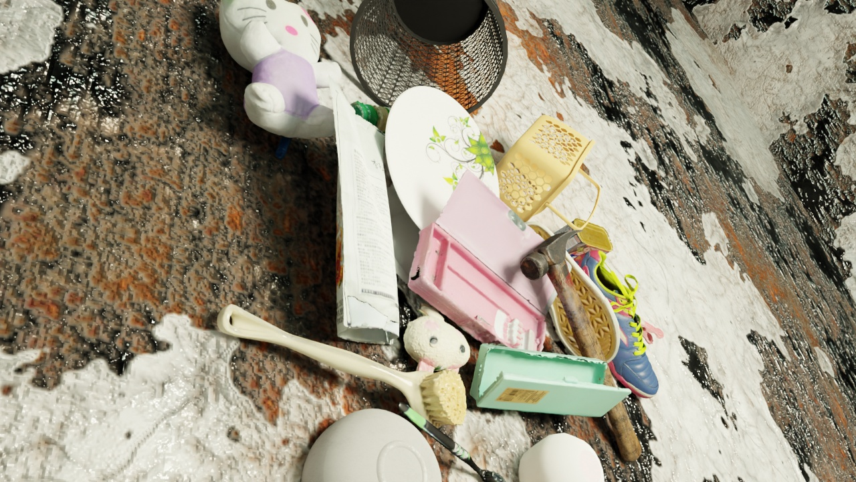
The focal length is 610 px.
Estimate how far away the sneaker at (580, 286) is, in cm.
90.7
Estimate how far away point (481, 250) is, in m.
0.759
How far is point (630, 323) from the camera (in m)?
0.898
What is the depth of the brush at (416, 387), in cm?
60.0
